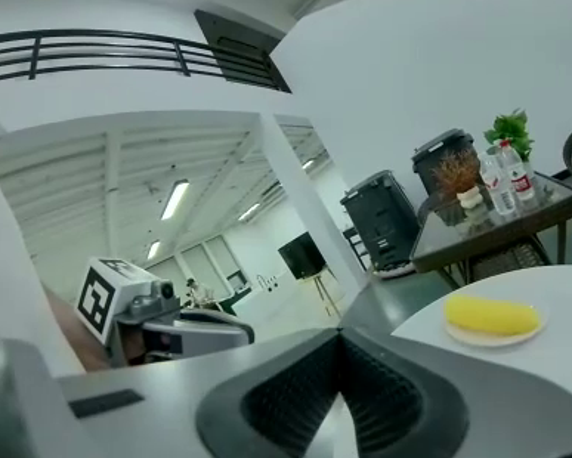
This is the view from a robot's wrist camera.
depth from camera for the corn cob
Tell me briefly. The corn cob appears at a camera distance of 22.4 centimeters.
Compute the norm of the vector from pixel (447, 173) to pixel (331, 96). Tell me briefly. A string stretched from pixel (447, 173) to pixel (331, 96) would measure 249.8 centimeters.
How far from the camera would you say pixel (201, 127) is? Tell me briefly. Pixel (201, 127) has a depth from the camera of 265.6 centimeters.
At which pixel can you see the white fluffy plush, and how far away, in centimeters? I don't see the white fluffy plush anywhere in the frame.
